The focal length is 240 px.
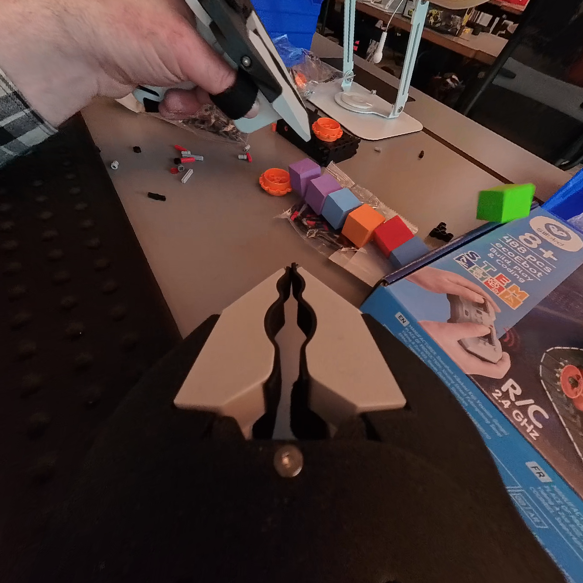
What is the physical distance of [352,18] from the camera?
408 millimetres

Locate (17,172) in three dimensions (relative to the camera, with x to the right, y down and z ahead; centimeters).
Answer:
(-23.0, -10.0, 20.6)

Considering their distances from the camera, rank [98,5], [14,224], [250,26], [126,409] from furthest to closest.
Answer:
[250,26], [14,224], [98,5], [126,409]

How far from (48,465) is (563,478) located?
0.744 ft

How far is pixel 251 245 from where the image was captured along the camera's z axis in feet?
0.761

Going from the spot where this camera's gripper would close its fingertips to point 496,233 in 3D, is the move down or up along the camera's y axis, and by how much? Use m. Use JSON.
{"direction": "up", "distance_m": 0.033}

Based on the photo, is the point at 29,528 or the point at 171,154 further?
the point at 171,154

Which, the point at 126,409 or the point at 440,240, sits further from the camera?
the point at 440,240

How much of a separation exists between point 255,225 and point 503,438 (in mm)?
236

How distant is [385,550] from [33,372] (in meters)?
0.175

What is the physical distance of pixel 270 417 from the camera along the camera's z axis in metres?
0.152

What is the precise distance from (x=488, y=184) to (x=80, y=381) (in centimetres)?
52.2

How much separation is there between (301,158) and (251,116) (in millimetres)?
117

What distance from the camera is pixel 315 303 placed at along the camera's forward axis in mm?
102

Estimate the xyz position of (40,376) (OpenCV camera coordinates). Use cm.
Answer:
(-13.1, 4.5, 12.8)

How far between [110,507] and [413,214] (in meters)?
0.339

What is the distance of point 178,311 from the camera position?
183 mm

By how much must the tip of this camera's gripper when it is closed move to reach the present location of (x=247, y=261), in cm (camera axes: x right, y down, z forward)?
(-4.0, -1.2, 6.8)

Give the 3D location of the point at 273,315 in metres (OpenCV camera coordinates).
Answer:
(-0.007, 0.009, 0.098)

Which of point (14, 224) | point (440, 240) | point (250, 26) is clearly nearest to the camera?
point (14, 224)

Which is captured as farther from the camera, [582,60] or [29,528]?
[582,60]

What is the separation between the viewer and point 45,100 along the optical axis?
0.175 meters

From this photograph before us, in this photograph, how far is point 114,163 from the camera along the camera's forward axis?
0.849 ft

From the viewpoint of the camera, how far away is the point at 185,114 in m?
0.228

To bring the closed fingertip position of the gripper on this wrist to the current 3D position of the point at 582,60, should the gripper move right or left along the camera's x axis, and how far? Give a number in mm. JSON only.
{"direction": "right", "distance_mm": 1031}

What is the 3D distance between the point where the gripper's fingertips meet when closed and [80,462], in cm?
14.0

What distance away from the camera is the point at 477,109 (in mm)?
1138
